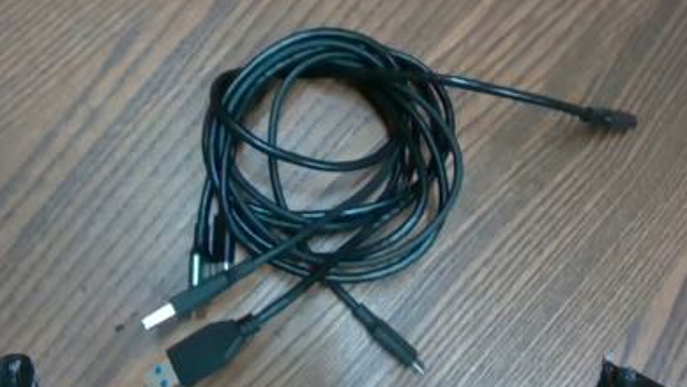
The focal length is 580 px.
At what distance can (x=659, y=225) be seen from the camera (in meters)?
0.294

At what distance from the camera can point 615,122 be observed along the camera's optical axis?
0.952ft

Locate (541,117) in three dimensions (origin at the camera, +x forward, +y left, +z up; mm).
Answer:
(301, -103, 40)

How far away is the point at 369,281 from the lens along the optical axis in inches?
9.83

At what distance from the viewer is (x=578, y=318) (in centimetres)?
27.9

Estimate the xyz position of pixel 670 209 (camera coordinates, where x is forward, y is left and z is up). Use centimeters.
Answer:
(29.7, -16.7, -0.8)

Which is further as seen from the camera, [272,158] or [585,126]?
[585,126]

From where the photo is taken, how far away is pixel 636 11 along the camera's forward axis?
32.3 centimetres

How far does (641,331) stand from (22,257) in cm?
29.4

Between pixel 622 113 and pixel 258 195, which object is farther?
pixel 622 113

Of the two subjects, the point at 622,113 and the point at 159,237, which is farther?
the point at 622,113

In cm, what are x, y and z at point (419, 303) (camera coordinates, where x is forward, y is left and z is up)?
(27.2, -3.5, -5.1)

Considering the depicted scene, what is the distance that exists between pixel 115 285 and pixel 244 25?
5.66 inches

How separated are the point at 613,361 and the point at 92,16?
308 millimetres

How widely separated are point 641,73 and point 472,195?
121mm

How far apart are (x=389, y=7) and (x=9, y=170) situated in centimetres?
20.6

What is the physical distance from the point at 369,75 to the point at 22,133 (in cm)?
16.9

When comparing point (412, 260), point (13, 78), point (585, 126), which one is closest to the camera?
point (412, 260)

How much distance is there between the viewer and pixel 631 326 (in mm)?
281

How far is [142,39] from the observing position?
28.7 cm

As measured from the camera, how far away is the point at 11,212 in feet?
0.855

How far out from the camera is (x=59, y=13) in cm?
28.6

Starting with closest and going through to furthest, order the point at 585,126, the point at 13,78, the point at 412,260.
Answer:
1. the point at 412,260
2. the point at 13,78
3. the point at 585,126
